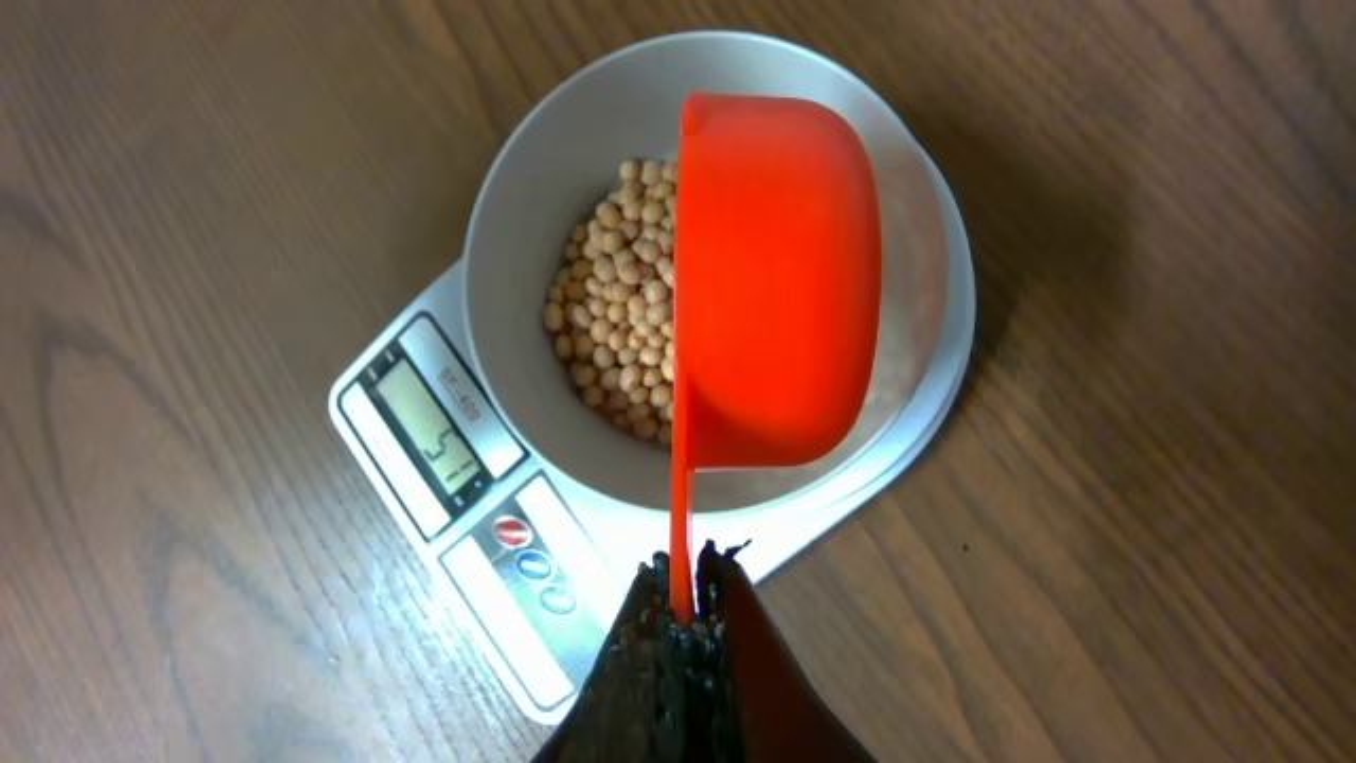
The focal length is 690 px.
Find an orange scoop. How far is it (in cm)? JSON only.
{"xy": [778, 213], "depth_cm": 10.0}
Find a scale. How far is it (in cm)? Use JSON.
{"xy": [530, 547], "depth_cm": 23.9}
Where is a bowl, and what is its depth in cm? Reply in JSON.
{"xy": [604, 119], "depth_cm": 18.3}
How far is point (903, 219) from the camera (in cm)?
16.4
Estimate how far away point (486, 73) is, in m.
0.267
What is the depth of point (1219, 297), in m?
0.215
